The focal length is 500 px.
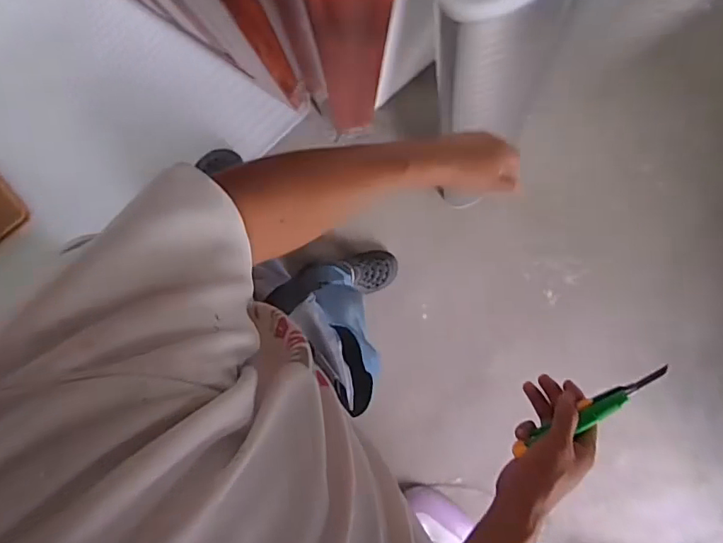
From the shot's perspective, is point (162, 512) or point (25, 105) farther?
point (25, 105)

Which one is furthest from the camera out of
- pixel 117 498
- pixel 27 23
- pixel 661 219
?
pixel 661 219

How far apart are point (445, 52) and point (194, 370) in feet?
2.008

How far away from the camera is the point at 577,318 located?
1.524 m

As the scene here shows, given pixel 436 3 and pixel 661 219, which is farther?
pixel 661 219

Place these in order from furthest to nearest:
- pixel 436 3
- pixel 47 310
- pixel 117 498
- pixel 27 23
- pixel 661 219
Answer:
pixel 661 219 → pixel 27 23 → pixel 436 3 → pixel 47 310 → pixel 117 498

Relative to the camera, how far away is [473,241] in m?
1.643

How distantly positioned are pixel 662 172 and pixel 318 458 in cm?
166.0

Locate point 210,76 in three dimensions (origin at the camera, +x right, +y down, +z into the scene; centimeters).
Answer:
(-48.9, -63.6, 163.3)

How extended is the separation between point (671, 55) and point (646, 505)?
138.1 cm

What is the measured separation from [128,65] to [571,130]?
1402 millimetres

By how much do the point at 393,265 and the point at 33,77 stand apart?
1.176m

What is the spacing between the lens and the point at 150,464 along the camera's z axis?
144mm

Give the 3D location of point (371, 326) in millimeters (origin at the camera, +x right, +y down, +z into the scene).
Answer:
(39, 185, 1719)

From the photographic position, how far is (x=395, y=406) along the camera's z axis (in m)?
1.690

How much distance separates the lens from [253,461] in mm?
183

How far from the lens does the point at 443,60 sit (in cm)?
68.8

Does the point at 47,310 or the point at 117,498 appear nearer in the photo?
the point at 117,498

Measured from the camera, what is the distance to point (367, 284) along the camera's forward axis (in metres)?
1.483

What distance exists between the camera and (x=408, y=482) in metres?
1.615

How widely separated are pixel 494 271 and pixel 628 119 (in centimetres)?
60.2

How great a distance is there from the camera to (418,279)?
170.5 cm

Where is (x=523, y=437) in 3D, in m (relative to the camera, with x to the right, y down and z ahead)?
(0.184, 0.187, 0.570)
